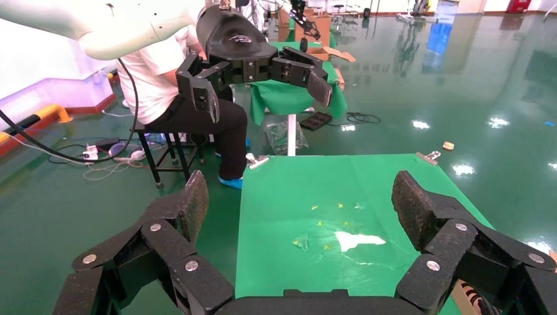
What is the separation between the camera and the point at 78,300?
0.07m

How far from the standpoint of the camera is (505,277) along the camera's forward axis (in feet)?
0.29

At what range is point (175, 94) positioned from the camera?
3.416 ft

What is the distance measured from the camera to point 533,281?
0.08m

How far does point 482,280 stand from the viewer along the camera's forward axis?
0.10 metres

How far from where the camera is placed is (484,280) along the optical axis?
94 mm
